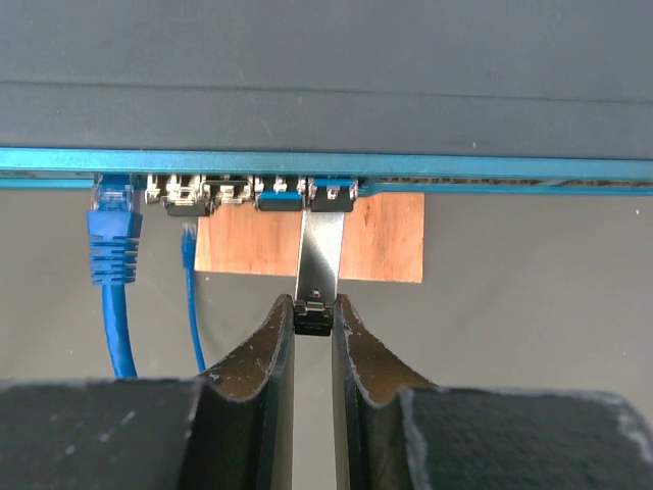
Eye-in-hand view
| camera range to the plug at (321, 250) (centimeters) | 13.2 |
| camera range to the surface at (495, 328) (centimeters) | 41.6 |
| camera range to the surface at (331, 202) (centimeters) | 11.0 |
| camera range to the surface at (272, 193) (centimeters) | 10.6 |
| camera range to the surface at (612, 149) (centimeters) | 10.7 |
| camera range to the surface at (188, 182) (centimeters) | 10.5 |
